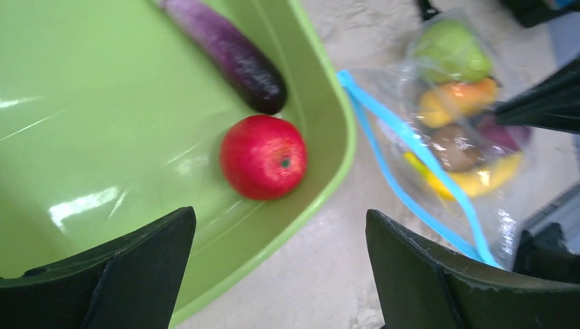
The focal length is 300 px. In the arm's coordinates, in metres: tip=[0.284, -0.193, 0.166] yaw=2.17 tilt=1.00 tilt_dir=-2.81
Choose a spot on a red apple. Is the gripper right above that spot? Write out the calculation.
Red apple: at (262, 149)
Where the gripper would land: (225, 205)
Error right in the image ≈ 0.016 m
Error up in the image ≈ 0.046 m
Image right, in the arm's axes = (cos(yaw), sin(yaw)) = (cos(2.17), sin(2.17)) = (-0.564, 0.826)
Image up, in the arm's axes = (-sin(yaw), cos(yaw)) = (-0.826, -0.564)
Move = error right × image right + error up × image up = 0.016 × (-0.564, 0.826) + 0.046 × (-0.826, -0.564) = (-0.047, -0.013) m
Goal = tip + move = (0.284, -0.193) + (-0.047, -0.013) = (0.237, -0.206) m
Distance to move = √((-0.047)² + (-0.013)²) = 0.049 m
Lined up (within 0.02 m)? 0.049 ≥ 0.02, so no
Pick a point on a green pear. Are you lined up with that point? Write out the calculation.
Green pear: at (452, 58)
Where the gripper would land: (225, 205)
Error right in the image ≈ 0.242 m
Error up in the image ≈ 0.169 m
Image right, in the arm's axes = (cos(yaw), sin(yaw)) = (cos(2.17), sin(2.17)) = (-0.564, 0.826)
Image up, in the arm's axes = (-sin(yaw), cos(yaw)) = (-0.826, -0.564)
Move = error right × image right + error up × image up = 0.242 × (-0.564, 0.826) + 0.169 × (-0.826, -0.564) = (-0.276, 0.105) m
Goal = tip + move = (0.284, -0.193) + (-0.276, 0.105) = (0.008, -0.088) m
Distance to move = √((-0.276)² + 0.105²) = 0.295 m
Lined up (within 0.02 m)? 0.295 ≥ 0.02, so no
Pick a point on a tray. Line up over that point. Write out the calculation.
Tray: at (122, 107)
Where the gripper would land: (225, 205)
Error right in the image ≈ -0.094 m
Error up in the image ≈ 0.085 m
Image right, in the arm's axes = (cos(yaw), sin(yaw)) = (cos(2.17), sin(2.17)) = (-0.564, 0.826)
Image up, in the arm's axes = (-sin(yaw), cos(yaw)) = (-0.826, -0.564)
Move = error right × image right + error up × image up = -0.094 × (-0.564, 0.826) + 0.085 × (-0.826, -0.564) = (-0.017, -0.126) m
Goal = tip + move = (0.284, -0.193) + (-0.017, -0.126) = (0.267, -0.319) m
Distance to move = √((-0.017)² + (-0.126)²) = 0.127 m
Lined up before the move (within 0.02 m)? 0.127 ≥ 0.02, so no
